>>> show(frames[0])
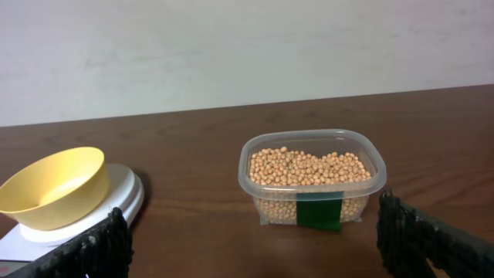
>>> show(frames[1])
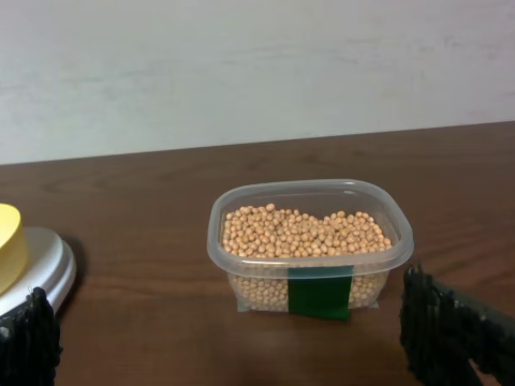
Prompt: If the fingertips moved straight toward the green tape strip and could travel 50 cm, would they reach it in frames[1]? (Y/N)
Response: Y

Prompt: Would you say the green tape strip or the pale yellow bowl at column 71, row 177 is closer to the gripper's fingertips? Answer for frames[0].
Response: the green tape strip

